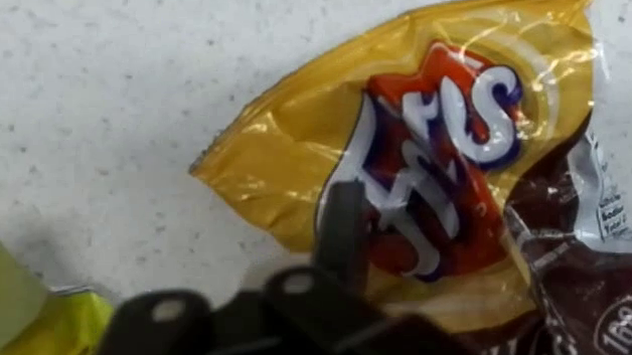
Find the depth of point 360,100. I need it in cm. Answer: 19.2 centimetres
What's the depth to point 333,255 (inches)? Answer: 5.1 inches
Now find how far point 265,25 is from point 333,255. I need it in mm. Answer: 99 millimetres
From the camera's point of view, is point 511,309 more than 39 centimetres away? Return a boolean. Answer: false
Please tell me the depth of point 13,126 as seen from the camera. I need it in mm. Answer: 227 millimetres
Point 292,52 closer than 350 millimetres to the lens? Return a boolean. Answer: true
